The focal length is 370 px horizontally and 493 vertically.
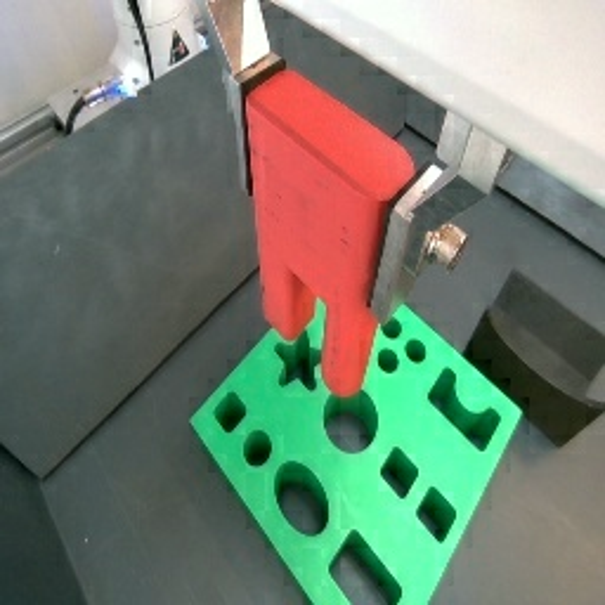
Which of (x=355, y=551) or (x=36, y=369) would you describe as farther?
(x=36, y=369)

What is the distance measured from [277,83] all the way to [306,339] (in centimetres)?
28.7

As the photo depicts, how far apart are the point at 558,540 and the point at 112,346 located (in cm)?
48.3

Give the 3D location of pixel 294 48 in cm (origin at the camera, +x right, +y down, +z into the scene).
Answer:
(-0.2, -25.3, 48.4)

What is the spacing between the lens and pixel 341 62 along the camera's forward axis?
0.54 metres

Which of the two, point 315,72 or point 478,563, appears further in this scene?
point 315,72

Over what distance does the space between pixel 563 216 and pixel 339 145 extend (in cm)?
55.9

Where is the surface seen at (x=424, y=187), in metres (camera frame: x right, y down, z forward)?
(0.040, -0.027, 0.113)

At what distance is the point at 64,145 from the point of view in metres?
0.37

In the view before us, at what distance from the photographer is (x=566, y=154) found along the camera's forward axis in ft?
0.21

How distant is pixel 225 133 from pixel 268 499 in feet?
1.07

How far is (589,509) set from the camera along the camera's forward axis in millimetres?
366

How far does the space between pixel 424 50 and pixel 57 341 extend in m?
0.42

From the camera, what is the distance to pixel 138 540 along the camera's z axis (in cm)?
36.3

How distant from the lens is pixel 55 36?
2.331 ft

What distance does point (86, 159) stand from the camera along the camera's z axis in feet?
1.26

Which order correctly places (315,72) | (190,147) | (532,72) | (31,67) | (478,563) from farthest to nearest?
(31,67), (315,72), (190,147), (478,563), (532,72)

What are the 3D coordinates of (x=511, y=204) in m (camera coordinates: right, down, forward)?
(0.329, -0.115, 0.559)

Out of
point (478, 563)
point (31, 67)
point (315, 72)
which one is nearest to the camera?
point (478, 563)

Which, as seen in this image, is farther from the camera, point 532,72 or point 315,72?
point 315,72

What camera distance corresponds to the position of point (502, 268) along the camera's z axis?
1.656 ft

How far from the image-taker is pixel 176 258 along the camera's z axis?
0.45m

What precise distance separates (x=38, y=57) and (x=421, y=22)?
0.88 m
